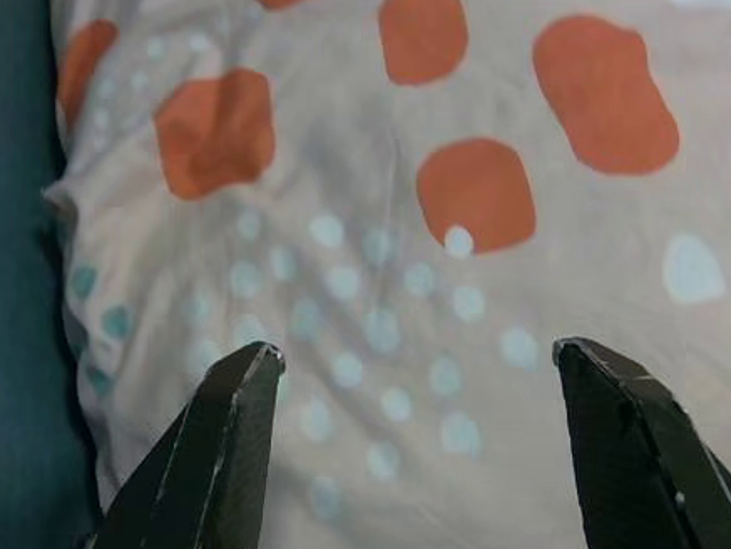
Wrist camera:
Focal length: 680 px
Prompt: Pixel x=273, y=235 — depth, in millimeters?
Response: 252

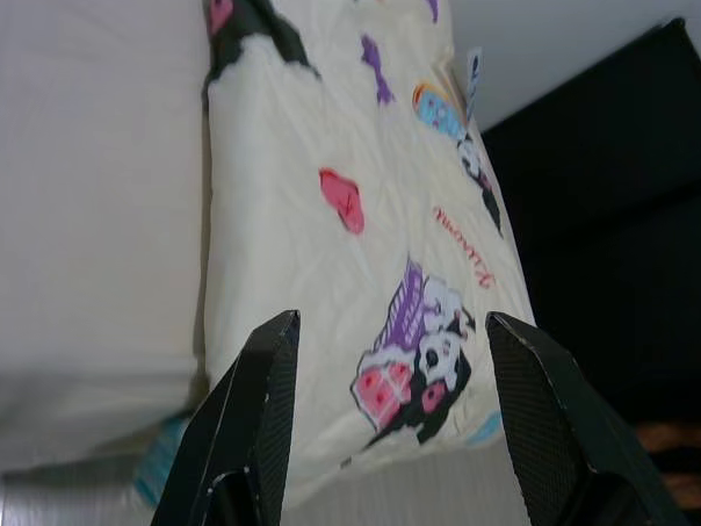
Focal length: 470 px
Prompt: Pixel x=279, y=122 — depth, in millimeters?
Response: 429

